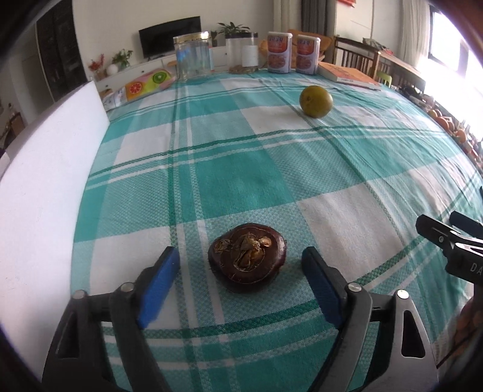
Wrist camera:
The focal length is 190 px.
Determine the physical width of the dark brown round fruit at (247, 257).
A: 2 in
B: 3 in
A
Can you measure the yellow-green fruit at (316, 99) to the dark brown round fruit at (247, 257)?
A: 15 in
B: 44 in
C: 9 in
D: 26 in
C
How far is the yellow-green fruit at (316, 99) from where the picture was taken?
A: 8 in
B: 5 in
A
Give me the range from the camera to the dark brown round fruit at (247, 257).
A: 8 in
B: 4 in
B
